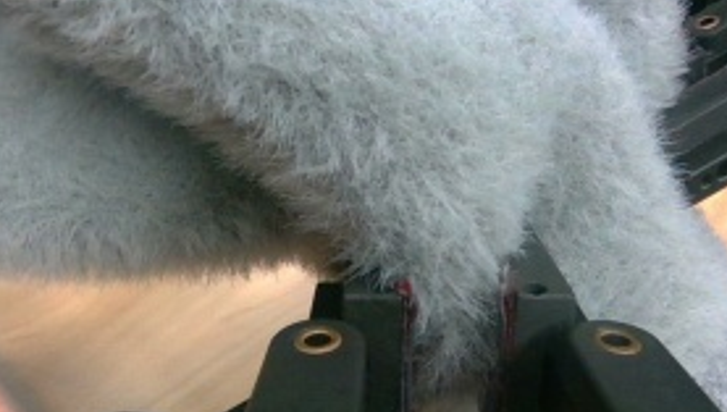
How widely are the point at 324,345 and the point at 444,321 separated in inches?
0.84

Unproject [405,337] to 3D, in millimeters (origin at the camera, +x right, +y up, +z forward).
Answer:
(6, -19, 81)

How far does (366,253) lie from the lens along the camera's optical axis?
84 mm

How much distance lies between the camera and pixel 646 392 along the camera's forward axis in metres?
0.059

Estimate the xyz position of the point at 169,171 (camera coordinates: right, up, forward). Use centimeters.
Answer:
(-3.0, 0.5, 8.9)

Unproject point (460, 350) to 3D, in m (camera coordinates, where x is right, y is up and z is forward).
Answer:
(0.015, -0.022, 0.085)

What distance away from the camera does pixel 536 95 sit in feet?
0.339

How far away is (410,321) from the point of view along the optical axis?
0.273 feet

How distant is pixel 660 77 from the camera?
0.118m

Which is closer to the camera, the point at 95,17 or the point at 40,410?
the point at 95,17

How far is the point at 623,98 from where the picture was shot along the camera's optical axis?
0.301 feet

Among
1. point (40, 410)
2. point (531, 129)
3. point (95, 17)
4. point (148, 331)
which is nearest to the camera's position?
point (95, 17)

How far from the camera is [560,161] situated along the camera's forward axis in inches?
3.69

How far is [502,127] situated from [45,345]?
10.09 inches

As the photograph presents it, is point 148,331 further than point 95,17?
Yes

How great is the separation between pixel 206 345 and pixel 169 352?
0.057 feet

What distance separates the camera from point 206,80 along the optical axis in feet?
0.249

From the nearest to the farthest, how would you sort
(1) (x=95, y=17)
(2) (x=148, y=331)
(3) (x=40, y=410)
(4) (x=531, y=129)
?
(1) (x=95, y=17) → (4) (x=531, y=129) → (3) (x=40, y=410) → (2) (x=148, y=331)

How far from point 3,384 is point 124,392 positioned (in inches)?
2.06

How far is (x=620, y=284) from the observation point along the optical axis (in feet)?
0.316

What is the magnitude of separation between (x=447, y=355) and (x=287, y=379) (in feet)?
0.099

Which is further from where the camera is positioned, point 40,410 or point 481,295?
point 40,410

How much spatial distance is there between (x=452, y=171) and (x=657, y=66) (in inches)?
2.52
